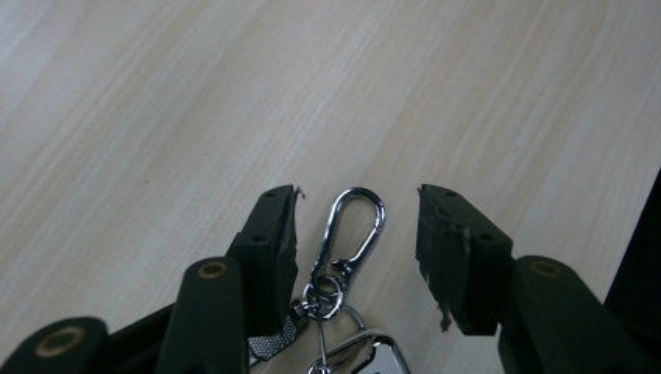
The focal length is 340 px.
Query: Can you tell me which is farther away, the silver carabiner clip at pixel (354, 228) or the spot at (479, 256)?
Result: The silver carabiner clip at pixel (354, 228).
Query: Can you tell me which is farther away, the spot at (131, 77) or the shiny key fob at pixel (368, 354)?
Result: The spot at (131, 77).
Query: what depth is the spot at (496, 162) at
Answer in cm.
Result: 14.5 cm.
Query: Camera distance of the spot at (144, 231) (cm)?
Result: 13.5 cm.
Query: need distance the shiny key fob at pixel (368, 354) to the spot at (7, 169)
Answer in cm.
Result: 16.4 cm.
Query: Is the spot at (105, 173) more than 33 cm from where the picture was taken? (yes/no)
Result: No.
Query: What's the range from the camera to the spot at (544, 134) (cm)?
Result: 14.8 cm.
